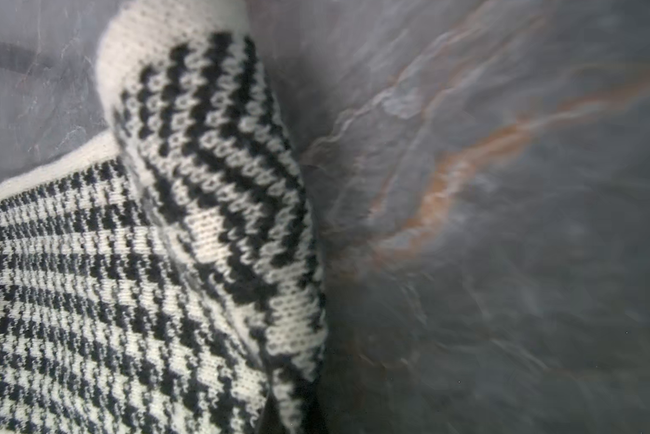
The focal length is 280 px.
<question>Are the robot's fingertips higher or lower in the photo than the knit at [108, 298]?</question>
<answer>lower</answer>
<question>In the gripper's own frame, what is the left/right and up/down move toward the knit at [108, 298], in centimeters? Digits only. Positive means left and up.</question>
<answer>11.2, -2.4</answer>
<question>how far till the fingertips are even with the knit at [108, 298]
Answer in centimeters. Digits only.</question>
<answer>7.3</answer>
